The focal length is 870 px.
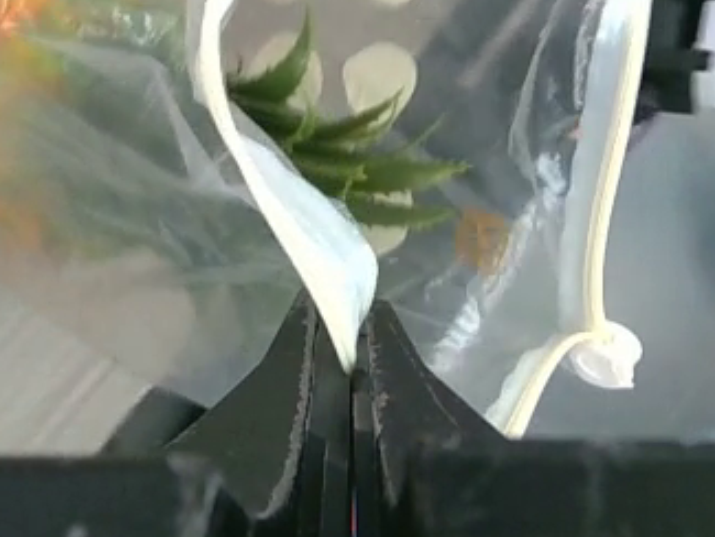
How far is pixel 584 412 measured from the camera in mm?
694

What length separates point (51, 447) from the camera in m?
0.43

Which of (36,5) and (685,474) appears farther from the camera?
(36,5)

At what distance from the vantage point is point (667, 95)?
1.731 ft

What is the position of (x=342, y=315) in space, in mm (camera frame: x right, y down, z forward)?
(-2, 7, 124)

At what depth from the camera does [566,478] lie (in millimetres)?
34

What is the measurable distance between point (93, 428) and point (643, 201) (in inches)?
19.68

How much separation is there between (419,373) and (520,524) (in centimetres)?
7.1

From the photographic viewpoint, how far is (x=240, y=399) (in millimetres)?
96

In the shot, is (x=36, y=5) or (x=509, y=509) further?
(x=36, y=5)

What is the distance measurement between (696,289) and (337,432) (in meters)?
0.77

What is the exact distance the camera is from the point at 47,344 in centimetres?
42.6

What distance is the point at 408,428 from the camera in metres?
0.09

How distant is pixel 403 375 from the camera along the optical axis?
0.10 meters

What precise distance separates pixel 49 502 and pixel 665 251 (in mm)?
782

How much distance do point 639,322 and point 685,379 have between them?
93mm

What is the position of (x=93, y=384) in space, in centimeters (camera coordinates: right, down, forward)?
(-13.3, 5.8, 44.3)

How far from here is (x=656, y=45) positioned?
1.700ft

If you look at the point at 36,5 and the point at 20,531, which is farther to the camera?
the point at 36,5

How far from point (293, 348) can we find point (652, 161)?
692 millimetres

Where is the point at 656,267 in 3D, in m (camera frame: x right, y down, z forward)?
(0.261, -0.002, 0.752)
